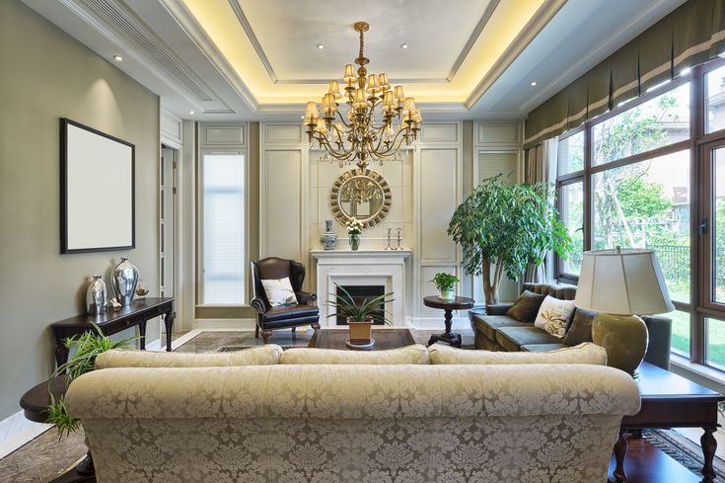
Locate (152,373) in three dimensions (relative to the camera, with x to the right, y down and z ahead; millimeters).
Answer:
(-712, 448, 1316)

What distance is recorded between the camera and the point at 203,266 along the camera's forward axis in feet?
18.0

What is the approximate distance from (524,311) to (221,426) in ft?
10.8

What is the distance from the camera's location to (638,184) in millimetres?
3564

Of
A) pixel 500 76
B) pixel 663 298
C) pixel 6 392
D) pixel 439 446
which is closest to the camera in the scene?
pixel 439 446

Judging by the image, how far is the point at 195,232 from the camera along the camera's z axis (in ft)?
17.8

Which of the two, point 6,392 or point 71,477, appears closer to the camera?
point 71,477

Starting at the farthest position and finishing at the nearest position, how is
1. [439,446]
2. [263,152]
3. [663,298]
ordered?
[263,152], [663,298], [439,446]

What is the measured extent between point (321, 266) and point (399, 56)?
2801mm

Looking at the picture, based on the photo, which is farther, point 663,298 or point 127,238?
point 127,238

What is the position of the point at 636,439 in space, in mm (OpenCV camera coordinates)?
(1677, 1207, 2375)

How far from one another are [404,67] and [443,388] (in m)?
4.20

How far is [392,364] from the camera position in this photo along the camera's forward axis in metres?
1.47

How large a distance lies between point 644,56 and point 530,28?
94 cm

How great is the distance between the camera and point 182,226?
17.6 feet

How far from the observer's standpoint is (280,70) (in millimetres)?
4637

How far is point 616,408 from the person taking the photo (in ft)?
4.22

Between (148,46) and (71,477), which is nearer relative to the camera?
(71,477)

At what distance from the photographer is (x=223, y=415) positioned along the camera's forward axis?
1271 millimetres

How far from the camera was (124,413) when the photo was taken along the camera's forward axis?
1.28m

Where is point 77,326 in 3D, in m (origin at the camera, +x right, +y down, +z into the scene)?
(-2.11, 0.63, 2.87)

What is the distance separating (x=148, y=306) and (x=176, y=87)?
240cm

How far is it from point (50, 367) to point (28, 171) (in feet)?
4.79
